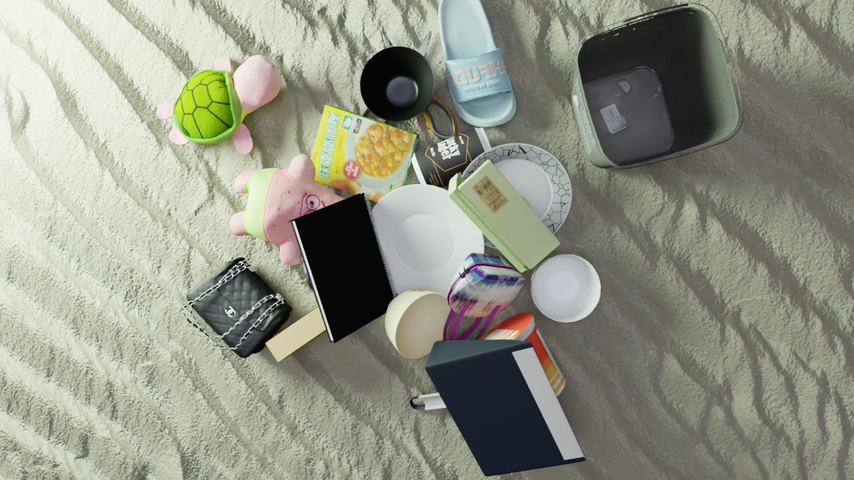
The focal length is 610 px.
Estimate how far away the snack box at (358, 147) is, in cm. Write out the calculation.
Opposite edges: (314, 141), (407, 171)
Actual size: about 16.8 cm
Apparent size = sqrt((407 - 314)^2 + (171 - 141)^2) = 98 px
Distance from the camera = focal length * actual size / apparent size = 610 * 16.8 / 98 = 104.6 cm
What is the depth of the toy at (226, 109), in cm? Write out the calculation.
Opposite edges: (157, 116), (280, 76)
Actual size: about 22.5 cm
Apparent size = sqrt((280 - 157)^2 + (116 - 76)^2) = 129 px
Distance from the camera = focal length * actual size / apparent size = 610 * 22.5 / 129 = 106.4 cm
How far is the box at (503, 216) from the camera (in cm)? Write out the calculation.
Opposite edges: (458, 173), (538, 264)
Actual size: about 19.6 cm
Apparent size = sqrt((538 - 458)^2 + (264 - 173)^2) = 121 px
Distance from the camera = focal length * actual size / apparent size = 610 * 19.6 / 121 = 98.8 cm
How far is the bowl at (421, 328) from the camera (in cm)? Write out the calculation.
Opposite edges: (416, 289), (416, 358)
Actual size: about 11.6 cm
Apparent size = 358 - 289 = 69 px
Distance from the camera = focal length * actual size / apparent size = 610 * 11.6 / 69 = 102.6 cm
